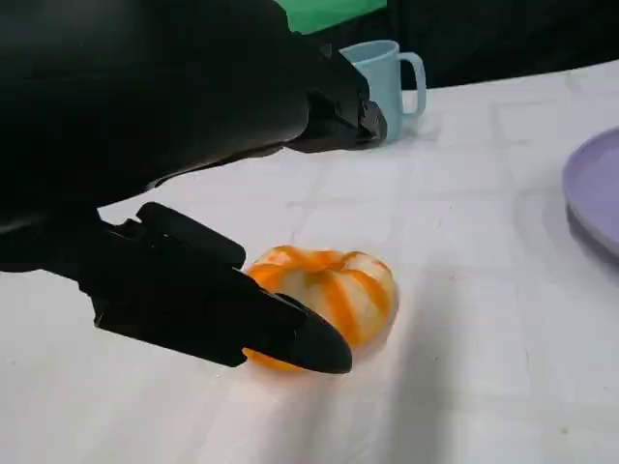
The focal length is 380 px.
3D dist the spot at pixel <153, 431> to the spot at pixel <295, 238>: 18 cm.
the spot at pixel <319, 16> distance to camera: 67 cm.
the spot at pixel <295, 238> range from camera: 35 cm.
the spot at pixel <311, 421> distance from viewpoint: 21 cm.
the spot at pixel <314, 305> or the spot at pixel <271, 178> nearer camera: The spot at pixel <314, 305>.
the spot at pixel <445, 136> camera range: 43 cm.
distance the spot at pixel <445, 136> to the spot at pixel <311, 421>: 34 cm.
range to the spot at pixel <153, 431>: 23 cm.
